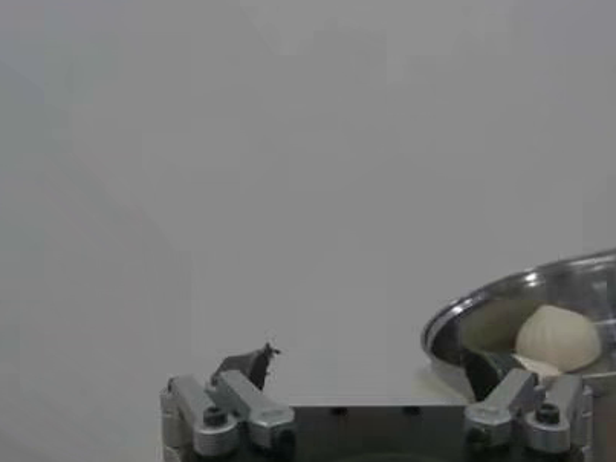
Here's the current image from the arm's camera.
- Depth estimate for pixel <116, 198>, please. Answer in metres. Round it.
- It's roughly 0.67 m from the lens.
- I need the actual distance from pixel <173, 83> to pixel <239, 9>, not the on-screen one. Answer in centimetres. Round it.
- Close to 13 cm.
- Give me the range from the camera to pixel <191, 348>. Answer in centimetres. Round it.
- Roughly 69 cm from the viewpoint.
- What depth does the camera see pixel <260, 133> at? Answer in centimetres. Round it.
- Maybe 67 cm.
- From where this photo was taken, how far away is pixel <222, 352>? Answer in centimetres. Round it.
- Close to 70 cm.
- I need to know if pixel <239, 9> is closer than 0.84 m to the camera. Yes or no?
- yes
